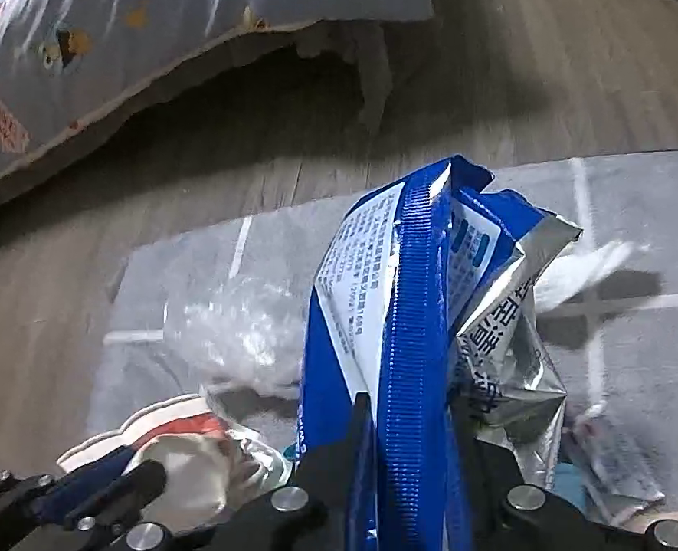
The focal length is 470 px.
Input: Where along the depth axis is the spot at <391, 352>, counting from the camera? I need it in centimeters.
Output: Approx. 11.0 centimeters.
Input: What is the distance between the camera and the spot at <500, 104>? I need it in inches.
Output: Approx. 25.5 inches.
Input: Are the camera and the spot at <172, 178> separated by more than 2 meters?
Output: No.
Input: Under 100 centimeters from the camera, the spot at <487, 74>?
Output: Yes.
